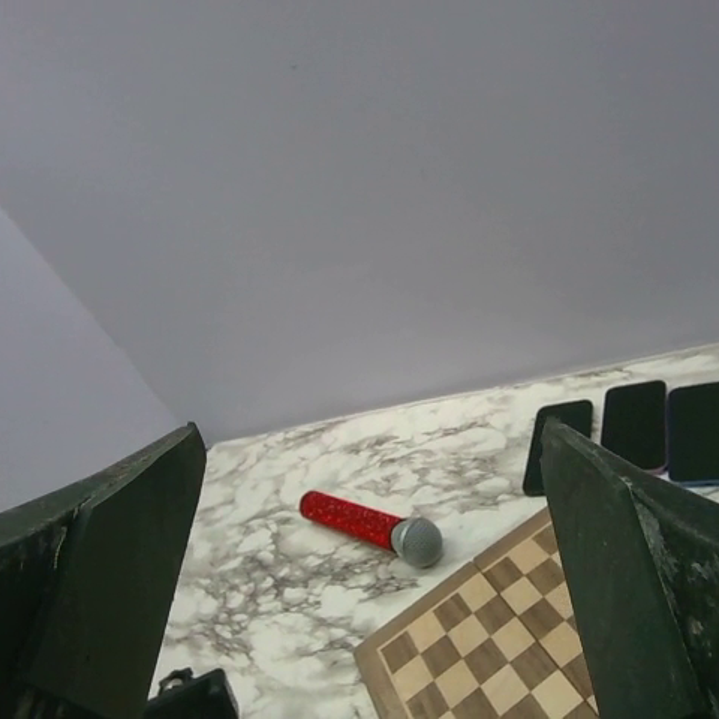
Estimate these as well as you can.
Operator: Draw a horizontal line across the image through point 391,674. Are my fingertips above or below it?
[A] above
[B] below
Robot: [A]
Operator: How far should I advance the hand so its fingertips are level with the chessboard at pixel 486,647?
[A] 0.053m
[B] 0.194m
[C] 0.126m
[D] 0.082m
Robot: [A]
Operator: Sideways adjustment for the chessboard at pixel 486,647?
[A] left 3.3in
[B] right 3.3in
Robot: [B]
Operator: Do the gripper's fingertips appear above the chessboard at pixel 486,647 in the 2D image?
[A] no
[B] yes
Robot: [B]
